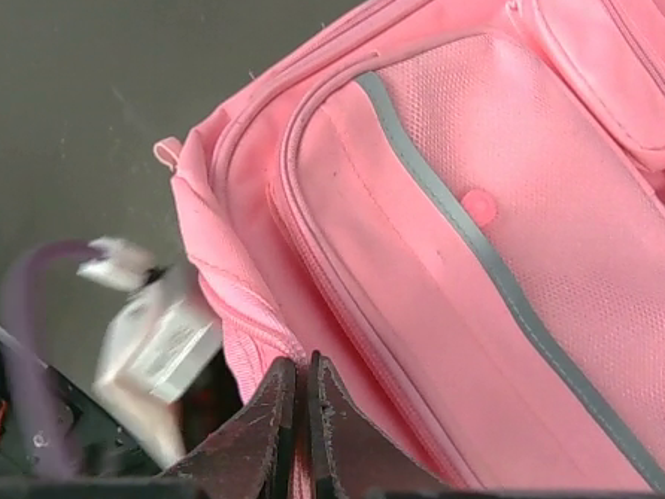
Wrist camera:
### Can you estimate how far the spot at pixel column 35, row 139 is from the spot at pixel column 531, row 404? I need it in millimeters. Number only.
448

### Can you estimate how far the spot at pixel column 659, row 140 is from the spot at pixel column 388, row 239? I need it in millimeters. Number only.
126

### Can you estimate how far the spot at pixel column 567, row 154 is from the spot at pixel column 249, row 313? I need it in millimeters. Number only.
151

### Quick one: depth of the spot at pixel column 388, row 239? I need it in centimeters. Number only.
21.4

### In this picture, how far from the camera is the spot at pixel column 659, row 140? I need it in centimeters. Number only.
24.6

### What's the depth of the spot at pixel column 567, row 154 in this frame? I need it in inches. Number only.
9.3

